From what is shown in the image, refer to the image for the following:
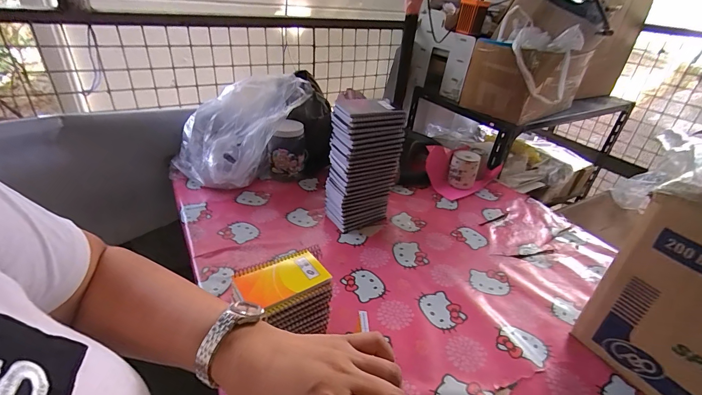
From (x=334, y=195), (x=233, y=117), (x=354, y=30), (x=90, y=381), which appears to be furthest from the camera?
(x=354, y=30)

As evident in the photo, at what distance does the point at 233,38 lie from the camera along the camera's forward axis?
99.6 centimetres

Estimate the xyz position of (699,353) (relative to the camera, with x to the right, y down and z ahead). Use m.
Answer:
(0.456, 0.204, 0.449)

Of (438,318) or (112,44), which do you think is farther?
(112,44)

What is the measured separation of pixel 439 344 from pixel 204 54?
95.5cm

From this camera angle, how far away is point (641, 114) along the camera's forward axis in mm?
1431

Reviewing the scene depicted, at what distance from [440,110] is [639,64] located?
0.814 metres

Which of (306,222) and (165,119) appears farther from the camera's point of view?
(165,119)

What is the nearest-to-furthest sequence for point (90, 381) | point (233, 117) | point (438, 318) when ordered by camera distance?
point (90, 381), point (438, 318), point (233, 117)

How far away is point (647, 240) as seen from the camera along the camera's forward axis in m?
0.468

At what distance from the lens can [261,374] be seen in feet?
0.790

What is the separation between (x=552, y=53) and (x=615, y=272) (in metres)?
0.702

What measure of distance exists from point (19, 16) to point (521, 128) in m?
1.299

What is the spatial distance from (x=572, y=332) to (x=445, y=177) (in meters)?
0.544

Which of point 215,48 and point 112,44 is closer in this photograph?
point 112,44

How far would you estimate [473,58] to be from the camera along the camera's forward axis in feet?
3.630

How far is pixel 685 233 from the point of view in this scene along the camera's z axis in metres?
0.431

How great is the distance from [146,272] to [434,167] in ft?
2.876

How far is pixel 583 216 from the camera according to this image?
145.0 cm

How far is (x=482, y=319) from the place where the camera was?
0.625 m

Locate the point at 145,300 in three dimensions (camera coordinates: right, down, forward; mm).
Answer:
(-182, 92, 304)

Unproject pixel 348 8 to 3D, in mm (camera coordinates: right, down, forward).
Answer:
(-20, -1353, 2455)

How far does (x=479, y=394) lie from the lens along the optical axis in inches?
19.93
